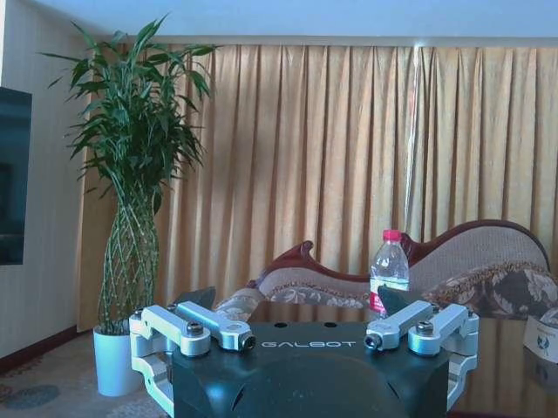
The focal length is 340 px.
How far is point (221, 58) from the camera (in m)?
2.63
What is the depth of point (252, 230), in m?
2.60
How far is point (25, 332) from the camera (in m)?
2.19
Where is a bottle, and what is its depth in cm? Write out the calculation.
Pixel: (390, 266)
Edges: (370, 273), (408, 273)
Size in the image = 408 − 370 = 38 px
Real size ≈ 6.3 cm
Depth = focal length × real size ÷ size in the image = 340 × 6.3 ÷ 38 = 56.4 cm
